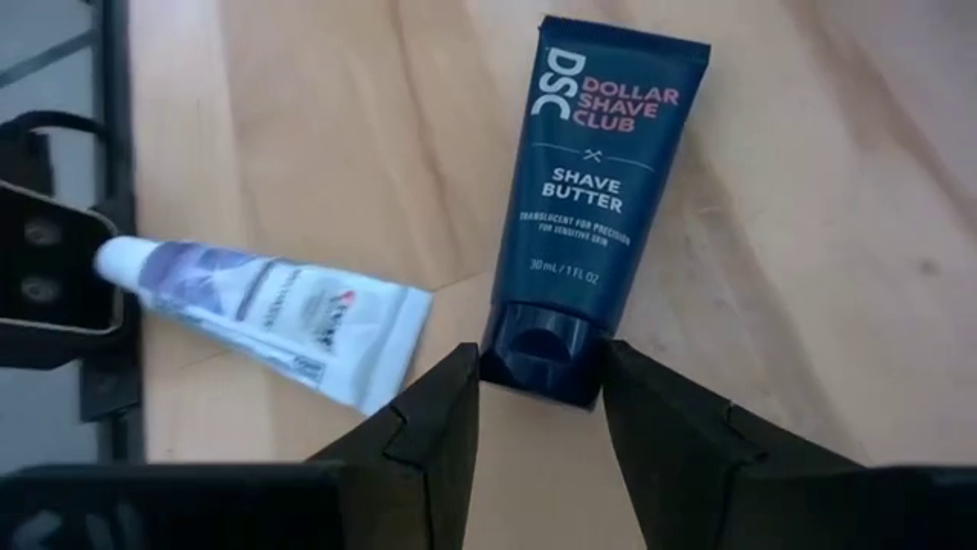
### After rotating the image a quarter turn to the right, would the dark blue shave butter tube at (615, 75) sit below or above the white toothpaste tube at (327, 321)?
below

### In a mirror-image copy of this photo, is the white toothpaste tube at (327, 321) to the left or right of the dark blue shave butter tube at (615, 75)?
right

